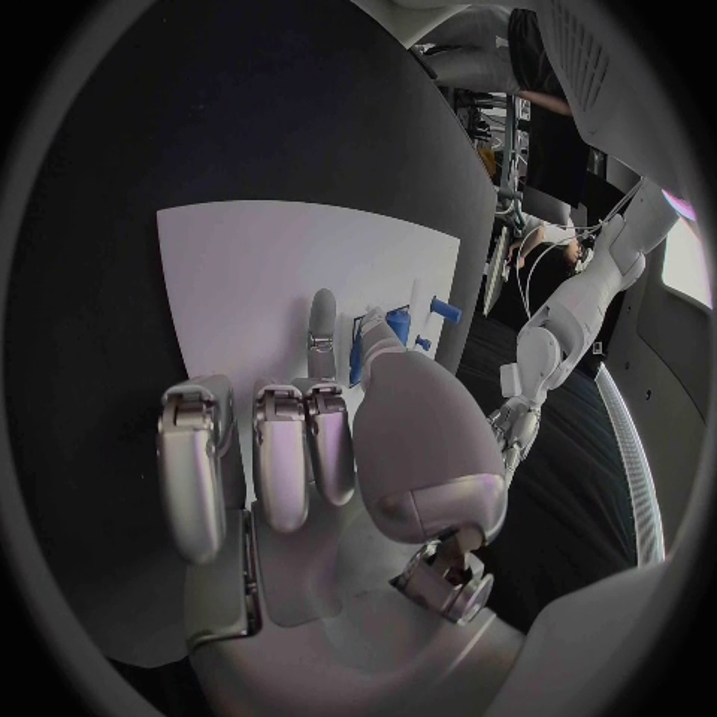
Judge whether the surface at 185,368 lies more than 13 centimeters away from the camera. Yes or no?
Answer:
no
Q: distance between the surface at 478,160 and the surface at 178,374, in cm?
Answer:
Close to 52.1 centimeters.
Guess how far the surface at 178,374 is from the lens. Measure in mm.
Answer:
Maybe 82 millimeters.
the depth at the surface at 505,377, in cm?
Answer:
Looks like 28.9 centimeters.
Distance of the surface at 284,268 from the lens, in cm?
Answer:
It's roughly 11.0 centimeters from the lens.
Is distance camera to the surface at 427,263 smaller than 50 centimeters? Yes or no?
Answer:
yes
